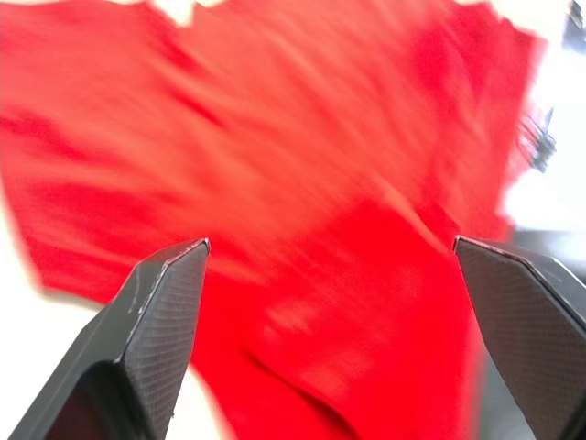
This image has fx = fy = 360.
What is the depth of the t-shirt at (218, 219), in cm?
19.9
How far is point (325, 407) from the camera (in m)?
0.152
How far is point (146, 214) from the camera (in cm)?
18.4
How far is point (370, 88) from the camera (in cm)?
26.8
